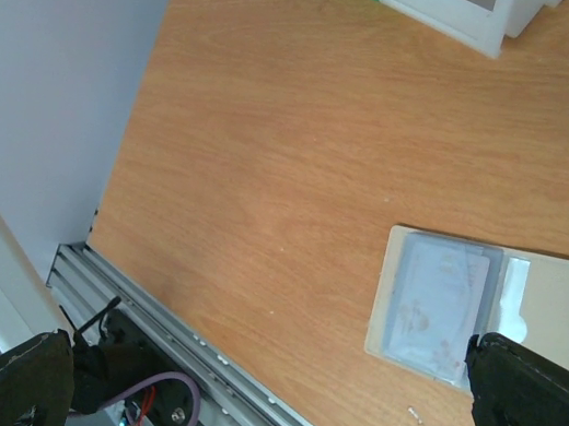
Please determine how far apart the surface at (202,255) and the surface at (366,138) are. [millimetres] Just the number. 227
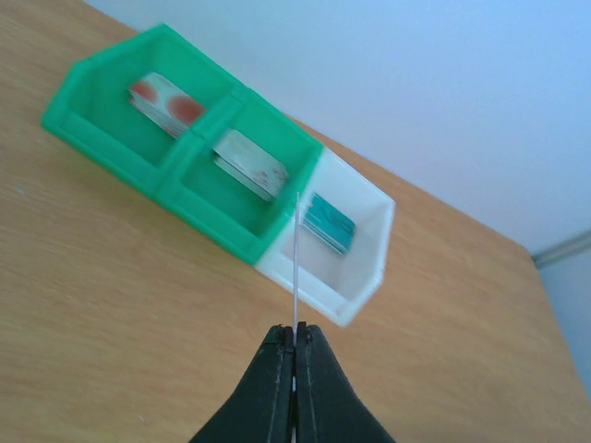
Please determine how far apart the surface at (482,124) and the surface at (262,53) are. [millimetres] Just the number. 364
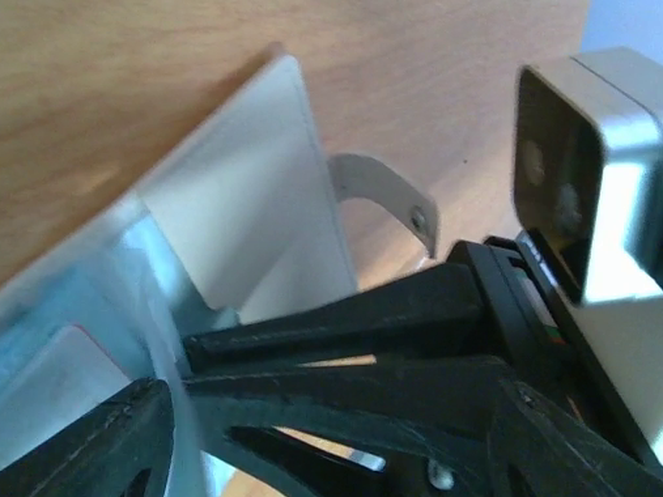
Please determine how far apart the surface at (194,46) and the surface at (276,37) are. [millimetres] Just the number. 28
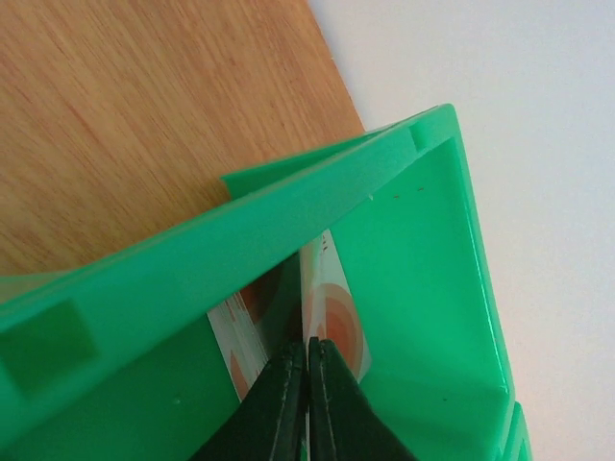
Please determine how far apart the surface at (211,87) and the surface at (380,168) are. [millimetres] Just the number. 94
